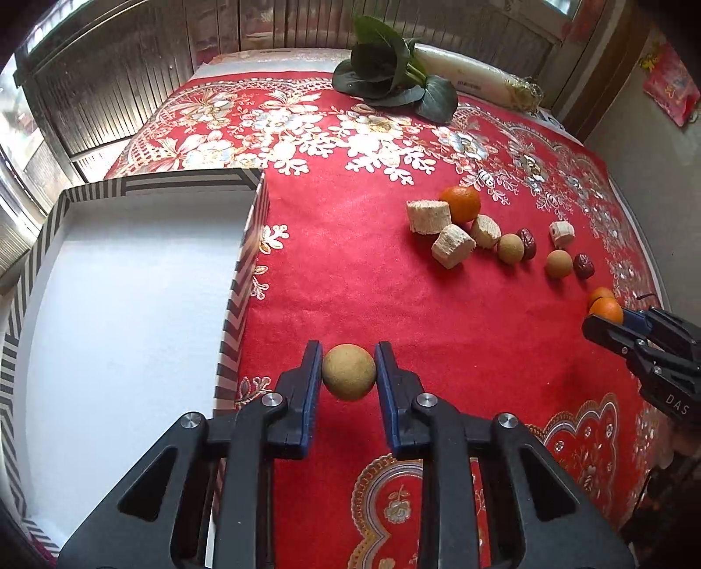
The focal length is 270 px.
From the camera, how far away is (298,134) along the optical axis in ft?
0.752

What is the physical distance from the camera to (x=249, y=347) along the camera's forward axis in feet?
0.477

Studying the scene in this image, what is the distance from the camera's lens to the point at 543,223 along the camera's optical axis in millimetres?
228

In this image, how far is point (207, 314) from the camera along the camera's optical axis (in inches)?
5.83

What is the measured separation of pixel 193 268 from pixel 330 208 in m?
0.107

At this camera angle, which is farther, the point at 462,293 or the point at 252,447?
the point at 462,293

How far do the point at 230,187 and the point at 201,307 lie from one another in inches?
3.32

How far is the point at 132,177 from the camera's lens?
0.147m

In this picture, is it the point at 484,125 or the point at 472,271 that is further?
the point at 484,125

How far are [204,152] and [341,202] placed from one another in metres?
0.146

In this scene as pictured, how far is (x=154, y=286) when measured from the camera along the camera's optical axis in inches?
5.88

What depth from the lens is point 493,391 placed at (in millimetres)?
150

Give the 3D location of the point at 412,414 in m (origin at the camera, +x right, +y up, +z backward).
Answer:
(0.020, -0.039, -0.075)

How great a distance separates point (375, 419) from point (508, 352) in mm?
105

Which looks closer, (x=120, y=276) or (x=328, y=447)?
(x=328, y=447)

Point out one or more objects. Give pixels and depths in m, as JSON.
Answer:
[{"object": "tan round longan", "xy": [349, 371], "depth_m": 0.103}, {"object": "striped white box", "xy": [246, 272], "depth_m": 0.141}]

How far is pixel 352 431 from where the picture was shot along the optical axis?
13.3cm

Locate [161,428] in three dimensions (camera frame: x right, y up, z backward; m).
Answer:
(-0.108, -0.083, -0.114)
